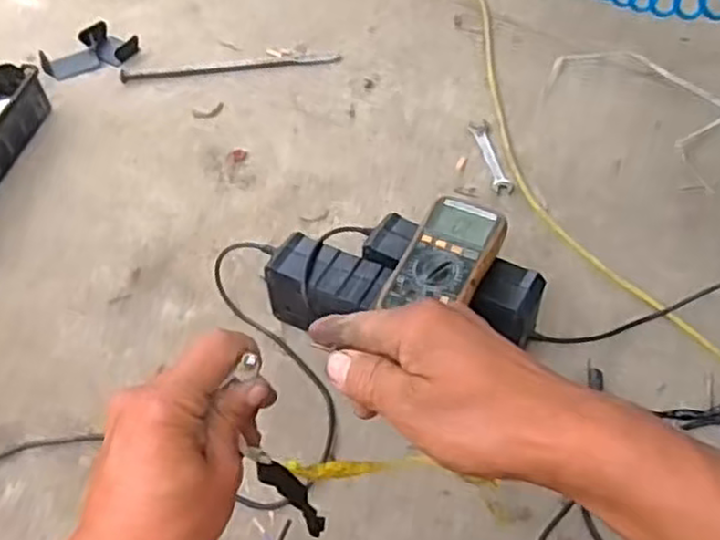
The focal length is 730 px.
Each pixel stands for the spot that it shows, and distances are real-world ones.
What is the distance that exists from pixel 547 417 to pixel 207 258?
68.8 cm

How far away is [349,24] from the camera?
3.847 feet

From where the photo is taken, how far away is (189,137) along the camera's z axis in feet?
3.45

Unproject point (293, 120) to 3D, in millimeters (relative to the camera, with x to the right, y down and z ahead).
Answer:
(-96, -217, 1067)

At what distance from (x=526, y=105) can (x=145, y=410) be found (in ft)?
2.73

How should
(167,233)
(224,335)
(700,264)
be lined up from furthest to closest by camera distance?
(167,233) > (700,264) > (224,335)

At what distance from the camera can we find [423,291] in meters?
0.73

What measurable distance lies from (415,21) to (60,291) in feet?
2.21

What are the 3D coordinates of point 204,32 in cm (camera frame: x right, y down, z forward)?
(-25.1, -38.6, 119.6)

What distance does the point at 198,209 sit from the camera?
978 millimetres

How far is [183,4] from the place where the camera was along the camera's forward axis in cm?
124.5

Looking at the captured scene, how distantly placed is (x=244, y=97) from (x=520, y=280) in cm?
54.1

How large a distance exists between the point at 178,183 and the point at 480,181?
0.41 meters

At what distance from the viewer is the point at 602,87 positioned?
1.04 meters

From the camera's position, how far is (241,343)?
1.238ft

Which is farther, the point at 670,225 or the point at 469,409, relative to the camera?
the point at 670,225

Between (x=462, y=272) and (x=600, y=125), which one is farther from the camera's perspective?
(x=600, y=125)

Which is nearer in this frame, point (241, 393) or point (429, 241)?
point (241, 393)

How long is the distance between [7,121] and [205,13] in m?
0.39

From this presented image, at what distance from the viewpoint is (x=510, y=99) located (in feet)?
3.46

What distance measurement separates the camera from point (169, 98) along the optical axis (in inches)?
43.25

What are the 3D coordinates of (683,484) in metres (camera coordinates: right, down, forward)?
(0.130, 0.086, 0.288)

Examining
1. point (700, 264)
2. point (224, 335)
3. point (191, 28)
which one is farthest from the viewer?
point (191, 28)
